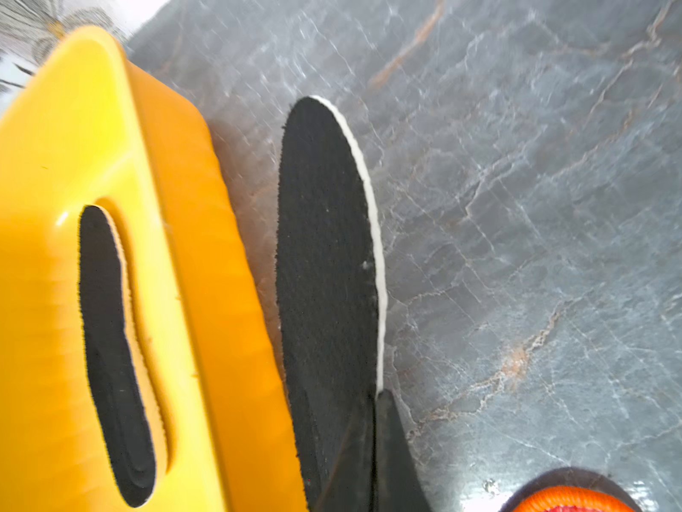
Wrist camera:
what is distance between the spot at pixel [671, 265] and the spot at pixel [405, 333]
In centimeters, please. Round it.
12 cm

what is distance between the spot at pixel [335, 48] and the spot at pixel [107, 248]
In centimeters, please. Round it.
24 cm

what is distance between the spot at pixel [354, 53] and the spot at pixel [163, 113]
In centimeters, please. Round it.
12 cm

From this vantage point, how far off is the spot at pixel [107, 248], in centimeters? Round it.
27 cm

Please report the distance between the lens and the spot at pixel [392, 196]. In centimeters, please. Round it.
17 cm

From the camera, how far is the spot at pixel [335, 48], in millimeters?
188 mm

